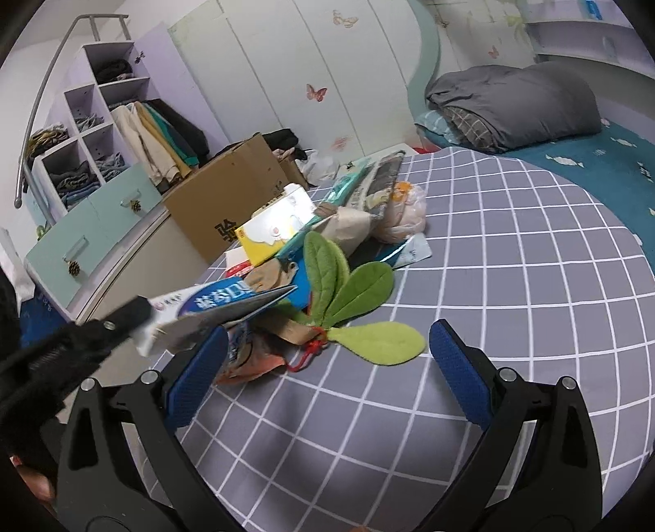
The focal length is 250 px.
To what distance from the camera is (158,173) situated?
38.38 inches

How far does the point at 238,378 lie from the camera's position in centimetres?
17.2

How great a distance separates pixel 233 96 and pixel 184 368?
1626 millimetres

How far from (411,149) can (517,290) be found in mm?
1320

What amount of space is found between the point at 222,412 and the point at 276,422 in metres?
0.056

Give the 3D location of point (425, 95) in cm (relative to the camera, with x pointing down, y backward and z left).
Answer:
(-93.1, -120.6, -57.7)

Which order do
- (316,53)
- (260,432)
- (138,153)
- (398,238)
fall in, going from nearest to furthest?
(260,432), (398,238), (138,153), (316,53)

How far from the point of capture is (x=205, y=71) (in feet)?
3.701

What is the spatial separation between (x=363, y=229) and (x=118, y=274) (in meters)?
0.881

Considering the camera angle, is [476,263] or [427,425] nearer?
[427,425]

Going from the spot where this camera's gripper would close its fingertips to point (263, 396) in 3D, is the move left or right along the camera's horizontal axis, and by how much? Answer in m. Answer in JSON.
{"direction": "left", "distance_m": 0.051}

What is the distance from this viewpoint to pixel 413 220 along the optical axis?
212 mm

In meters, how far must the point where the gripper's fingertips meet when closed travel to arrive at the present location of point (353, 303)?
0.057

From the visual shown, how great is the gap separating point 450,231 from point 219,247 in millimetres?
1019

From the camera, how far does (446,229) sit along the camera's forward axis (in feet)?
0.724

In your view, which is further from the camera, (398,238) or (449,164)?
(449,164)

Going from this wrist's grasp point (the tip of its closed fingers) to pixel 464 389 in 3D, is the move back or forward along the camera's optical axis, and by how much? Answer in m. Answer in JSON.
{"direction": "back", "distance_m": 0.058}

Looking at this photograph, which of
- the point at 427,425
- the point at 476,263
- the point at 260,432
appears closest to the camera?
the point at 427,425

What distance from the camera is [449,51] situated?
1.032 m

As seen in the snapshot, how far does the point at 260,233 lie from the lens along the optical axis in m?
0.273

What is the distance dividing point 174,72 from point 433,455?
1.846m

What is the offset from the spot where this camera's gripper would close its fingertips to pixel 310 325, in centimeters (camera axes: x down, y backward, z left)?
(1.7, -5.0, 1.4)

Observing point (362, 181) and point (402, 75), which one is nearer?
point (362, 181)

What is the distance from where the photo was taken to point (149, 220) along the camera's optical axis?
94.5 cm

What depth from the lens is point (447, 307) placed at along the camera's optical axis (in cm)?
16.0

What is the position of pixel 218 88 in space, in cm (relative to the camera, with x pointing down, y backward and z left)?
(-100.7, -120.8, 67.5)

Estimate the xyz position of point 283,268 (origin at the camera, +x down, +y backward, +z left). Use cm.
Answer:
(1.7, -26.0, 4.6)
